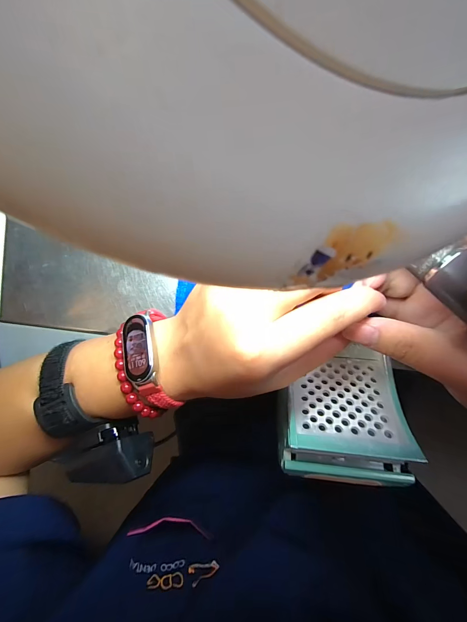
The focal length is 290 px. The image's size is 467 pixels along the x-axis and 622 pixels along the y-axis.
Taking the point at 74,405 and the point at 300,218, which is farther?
the point at 74,405

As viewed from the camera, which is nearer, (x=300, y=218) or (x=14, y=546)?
(x=300, y=218)

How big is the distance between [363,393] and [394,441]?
34 mm

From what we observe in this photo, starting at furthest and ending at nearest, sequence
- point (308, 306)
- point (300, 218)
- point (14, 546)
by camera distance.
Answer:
point (14, 546)
point (300, 218)
point (308, 306)

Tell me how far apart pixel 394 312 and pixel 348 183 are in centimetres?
8.9

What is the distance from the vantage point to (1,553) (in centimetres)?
21.1

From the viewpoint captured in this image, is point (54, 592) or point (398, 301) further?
point (54, 592)

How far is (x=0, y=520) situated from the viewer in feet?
0.716

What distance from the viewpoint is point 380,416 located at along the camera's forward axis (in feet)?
0.620

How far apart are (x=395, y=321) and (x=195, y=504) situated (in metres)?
0.297

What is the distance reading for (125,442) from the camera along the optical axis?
0.207 metres

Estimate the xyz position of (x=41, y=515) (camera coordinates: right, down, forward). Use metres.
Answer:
(-0.158, 0.169, 0.240)

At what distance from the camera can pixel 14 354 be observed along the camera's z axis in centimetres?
27.1

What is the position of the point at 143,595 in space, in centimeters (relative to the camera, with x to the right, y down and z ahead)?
(-7.9, 25.1, 25.6)

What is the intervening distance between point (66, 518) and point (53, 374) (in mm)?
147

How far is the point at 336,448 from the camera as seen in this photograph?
0.166 metres

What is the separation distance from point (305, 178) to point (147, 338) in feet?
0.457

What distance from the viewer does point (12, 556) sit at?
0.705 ft

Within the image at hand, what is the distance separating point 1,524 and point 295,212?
30.7cm

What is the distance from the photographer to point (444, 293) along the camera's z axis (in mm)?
141

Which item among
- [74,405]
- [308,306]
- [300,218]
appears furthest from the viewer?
[74,405]

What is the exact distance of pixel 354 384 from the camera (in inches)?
8.17

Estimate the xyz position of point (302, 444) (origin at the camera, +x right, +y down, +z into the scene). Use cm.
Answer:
(4.0, 7.7, 16.8)
